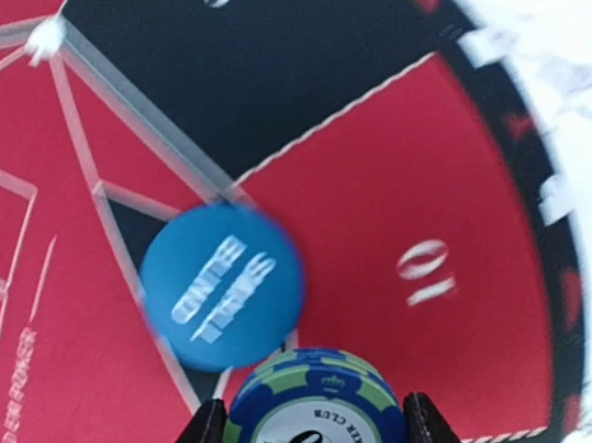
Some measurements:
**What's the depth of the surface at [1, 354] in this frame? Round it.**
I'd say 13 cm.

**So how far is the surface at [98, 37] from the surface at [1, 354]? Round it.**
Best guess: 12 cm.

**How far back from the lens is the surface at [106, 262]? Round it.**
Depth: 13 cm.

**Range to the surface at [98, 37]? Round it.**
Close to 13 cm.

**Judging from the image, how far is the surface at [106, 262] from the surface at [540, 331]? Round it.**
approx 14 cm

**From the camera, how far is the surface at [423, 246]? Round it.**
Depth: 13 cm.

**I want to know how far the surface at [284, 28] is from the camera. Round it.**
Around 13 cm.

